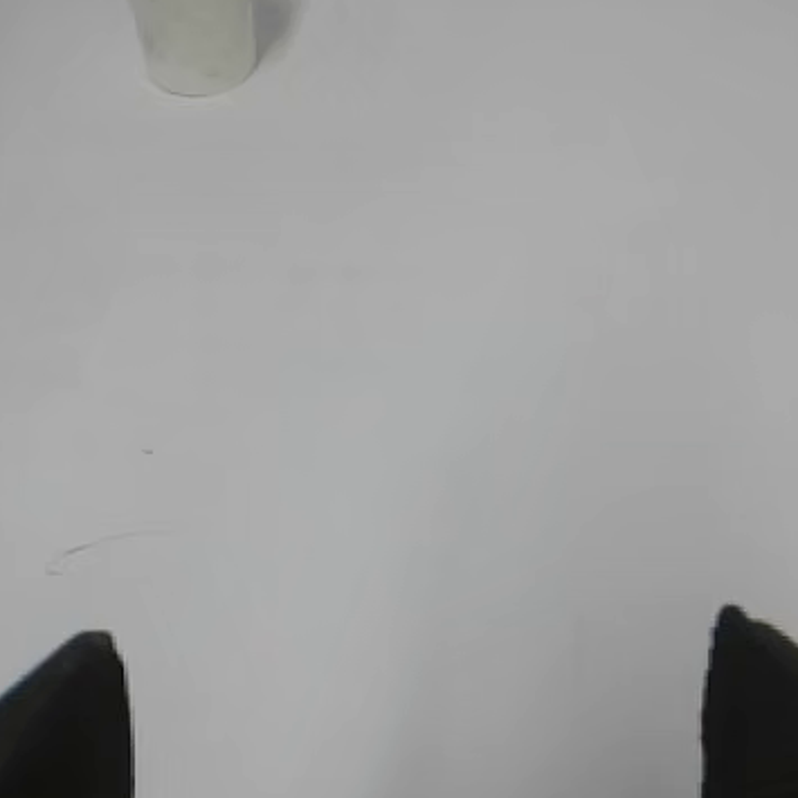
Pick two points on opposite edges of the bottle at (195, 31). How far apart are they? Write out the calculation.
True span: about 5.3 cm
Edges: (138, 31), (252, 31)
Span in pixels = 252 - 138 = 114 px
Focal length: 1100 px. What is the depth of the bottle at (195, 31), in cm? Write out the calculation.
Distance = focal length * true span / span in pixels = 1100 * 5.3 / 114 = 51.1 cm
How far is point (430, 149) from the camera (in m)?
0.504
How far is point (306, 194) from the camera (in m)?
0.486
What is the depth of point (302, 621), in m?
0.364
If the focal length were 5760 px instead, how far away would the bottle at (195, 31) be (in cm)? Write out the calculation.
Distance = focal length * true span / span in pixels = 5760 * 5.3 / 114 = 267.8 cm
